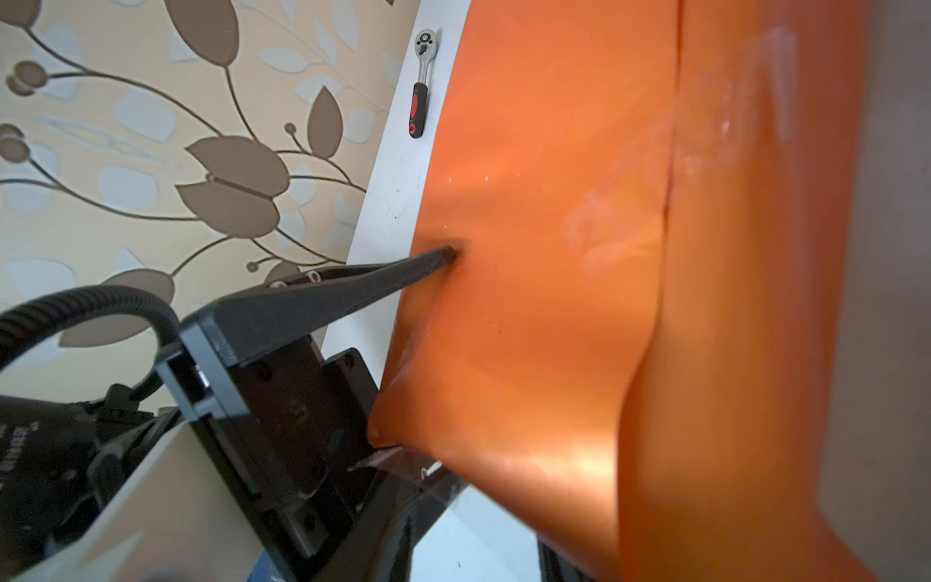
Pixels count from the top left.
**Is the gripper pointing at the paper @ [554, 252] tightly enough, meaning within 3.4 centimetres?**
No.

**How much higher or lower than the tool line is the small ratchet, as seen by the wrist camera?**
11.8 centimetres up.

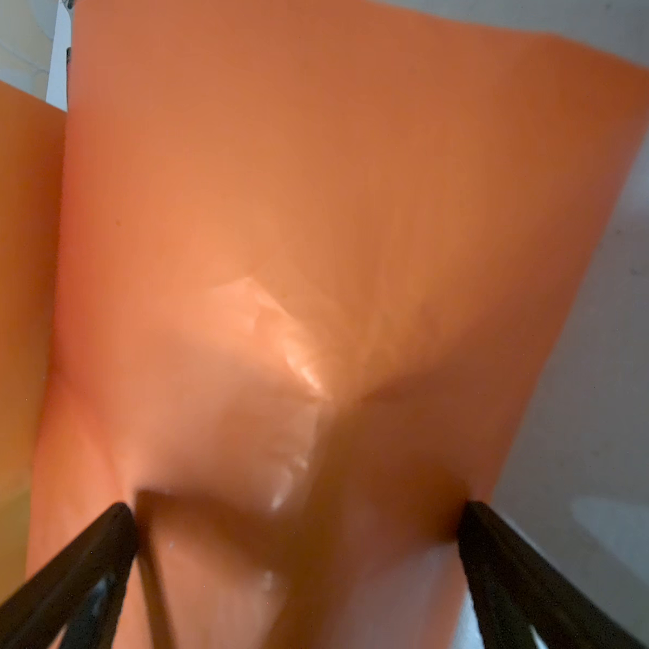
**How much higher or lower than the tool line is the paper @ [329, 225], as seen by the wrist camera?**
7.2 centimetres up.

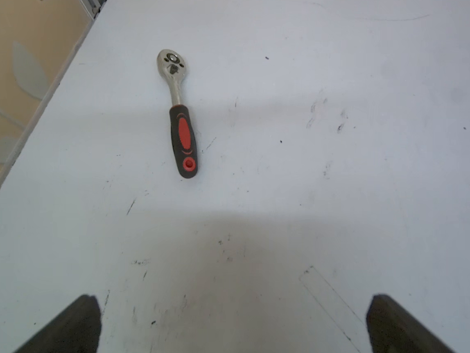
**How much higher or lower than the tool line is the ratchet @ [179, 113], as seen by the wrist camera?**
0.9 centimetres up.

